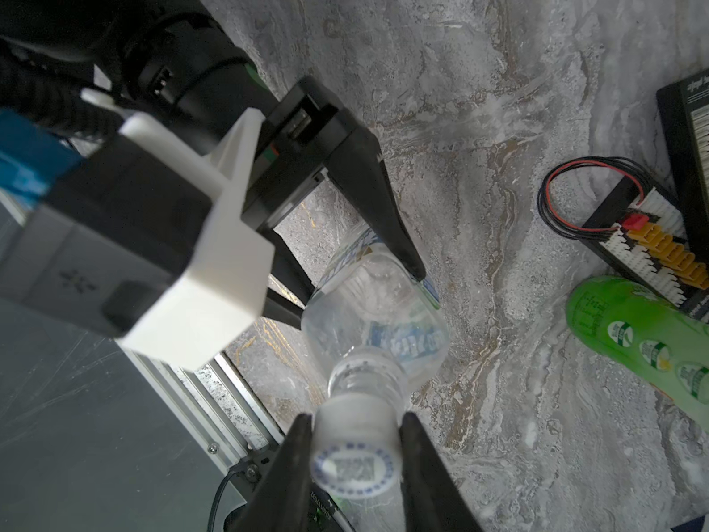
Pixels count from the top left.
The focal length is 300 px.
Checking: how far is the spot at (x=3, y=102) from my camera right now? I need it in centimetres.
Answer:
6.4 cm
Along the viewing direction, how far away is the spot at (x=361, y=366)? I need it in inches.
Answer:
4.0 in
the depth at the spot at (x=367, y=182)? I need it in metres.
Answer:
0.129 m
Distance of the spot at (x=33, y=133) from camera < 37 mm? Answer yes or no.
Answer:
no
